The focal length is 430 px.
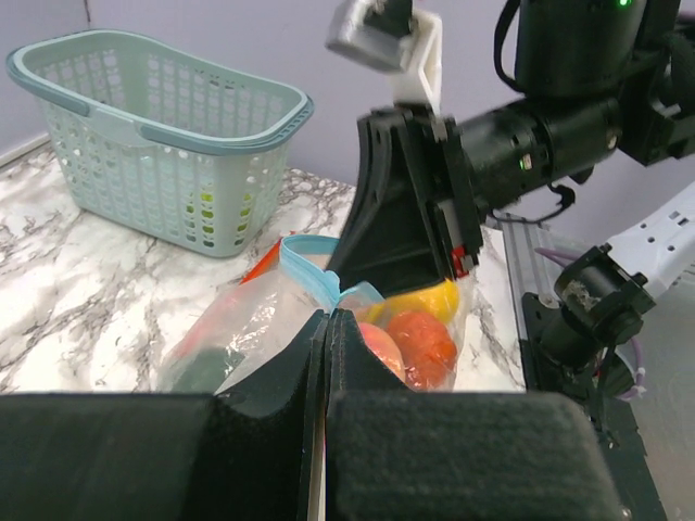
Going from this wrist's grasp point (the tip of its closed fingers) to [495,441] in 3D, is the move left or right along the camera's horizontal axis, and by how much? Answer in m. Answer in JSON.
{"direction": "right", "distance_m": 0.018}

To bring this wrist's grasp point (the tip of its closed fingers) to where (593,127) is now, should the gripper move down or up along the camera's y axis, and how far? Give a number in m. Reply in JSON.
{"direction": "up", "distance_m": 0.097}

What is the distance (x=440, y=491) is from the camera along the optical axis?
0.094 feet

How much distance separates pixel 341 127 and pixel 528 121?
50.5 cm

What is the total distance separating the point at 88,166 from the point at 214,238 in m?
0.156

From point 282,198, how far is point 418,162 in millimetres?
453

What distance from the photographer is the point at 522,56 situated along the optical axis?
0.223 metres

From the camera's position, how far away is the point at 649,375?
1.774 feet

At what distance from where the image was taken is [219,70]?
0.543 metres

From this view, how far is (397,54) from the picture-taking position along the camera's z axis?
0.701ft

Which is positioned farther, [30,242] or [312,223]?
[312,223]

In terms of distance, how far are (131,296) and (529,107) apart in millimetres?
415

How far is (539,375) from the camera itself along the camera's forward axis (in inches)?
19.42

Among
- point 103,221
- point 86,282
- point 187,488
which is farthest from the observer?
point 103,221

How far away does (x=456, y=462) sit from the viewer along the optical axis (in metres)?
0.030

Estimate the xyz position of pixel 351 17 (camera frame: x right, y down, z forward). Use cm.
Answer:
(0.0, -12.0, 20.4)

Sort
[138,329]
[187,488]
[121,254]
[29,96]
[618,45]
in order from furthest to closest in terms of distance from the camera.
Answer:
[29,96] → [121,254] → [138,329] → [618,45] → [187,488]

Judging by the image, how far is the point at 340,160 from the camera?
29.35 inches

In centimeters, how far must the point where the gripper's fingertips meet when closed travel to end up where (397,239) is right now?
11.0

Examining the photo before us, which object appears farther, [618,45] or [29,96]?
[29,96]

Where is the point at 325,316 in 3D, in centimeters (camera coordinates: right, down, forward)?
(-0.8, 1.6, 13.4)

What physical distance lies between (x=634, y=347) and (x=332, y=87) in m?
0.578

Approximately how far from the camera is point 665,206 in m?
0.421

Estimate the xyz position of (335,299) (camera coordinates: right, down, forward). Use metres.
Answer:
(-0.006, 0.011, 0.147)

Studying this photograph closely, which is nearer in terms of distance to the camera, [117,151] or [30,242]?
[117,151]

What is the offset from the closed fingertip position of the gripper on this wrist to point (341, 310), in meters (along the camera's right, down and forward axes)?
(0.004, -0.004, -0.010)

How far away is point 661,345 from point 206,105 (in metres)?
0.711
